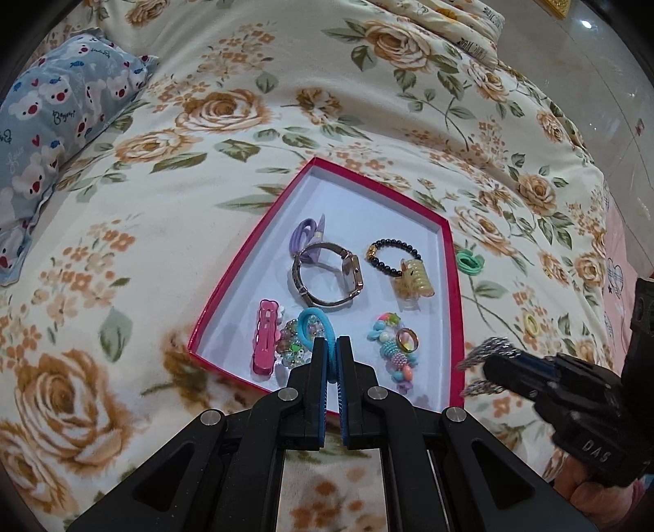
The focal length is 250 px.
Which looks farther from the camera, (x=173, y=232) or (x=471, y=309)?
(x=471, y=309)

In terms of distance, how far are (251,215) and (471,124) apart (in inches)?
22.84

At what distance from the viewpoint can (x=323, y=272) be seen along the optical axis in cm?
23.9

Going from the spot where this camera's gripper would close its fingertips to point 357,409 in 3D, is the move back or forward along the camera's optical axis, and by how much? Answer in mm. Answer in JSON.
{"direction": "back", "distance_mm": 57}

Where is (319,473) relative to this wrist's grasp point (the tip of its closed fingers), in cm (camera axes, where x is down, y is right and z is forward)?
(9.4, -0.7, 0.1)

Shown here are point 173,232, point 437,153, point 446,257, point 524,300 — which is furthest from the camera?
point 437,153

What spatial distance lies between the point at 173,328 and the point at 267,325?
8.3 cm

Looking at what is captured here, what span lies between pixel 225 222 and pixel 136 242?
107mm

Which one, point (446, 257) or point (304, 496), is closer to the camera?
point (304, 496)

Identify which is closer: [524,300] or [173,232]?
[173,232]

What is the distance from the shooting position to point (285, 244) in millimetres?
243

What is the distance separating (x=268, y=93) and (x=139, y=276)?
0.41m

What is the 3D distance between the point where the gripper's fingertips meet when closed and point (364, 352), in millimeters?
84

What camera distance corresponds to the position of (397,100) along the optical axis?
0.43 meters

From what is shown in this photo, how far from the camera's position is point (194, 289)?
20.0cm

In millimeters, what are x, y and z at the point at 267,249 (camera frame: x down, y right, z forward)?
(-29, -60, 232)

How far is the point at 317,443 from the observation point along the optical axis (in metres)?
0.07

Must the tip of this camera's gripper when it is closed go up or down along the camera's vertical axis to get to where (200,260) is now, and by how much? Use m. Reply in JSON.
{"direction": "up", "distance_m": 0.053}

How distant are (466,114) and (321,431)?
26.84 inches

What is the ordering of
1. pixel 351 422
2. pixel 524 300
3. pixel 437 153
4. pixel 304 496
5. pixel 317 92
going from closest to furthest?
1. pixel 351 422
2. pixel 304 496
3. pixel 524 300
4. pixel 317 92
5. pixel 437 153

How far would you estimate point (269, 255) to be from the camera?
230 millimetres

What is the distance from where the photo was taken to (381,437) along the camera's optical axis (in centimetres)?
6.5

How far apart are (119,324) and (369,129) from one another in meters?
0.56

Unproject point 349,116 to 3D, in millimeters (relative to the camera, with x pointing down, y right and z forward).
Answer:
(-347, 38, 452)

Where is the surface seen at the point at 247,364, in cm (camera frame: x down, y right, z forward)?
(6.1, -6.1, 16.8)

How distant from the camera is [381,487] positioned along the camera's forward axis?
13.0cm

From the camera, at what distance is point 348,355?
10.2 centimetres
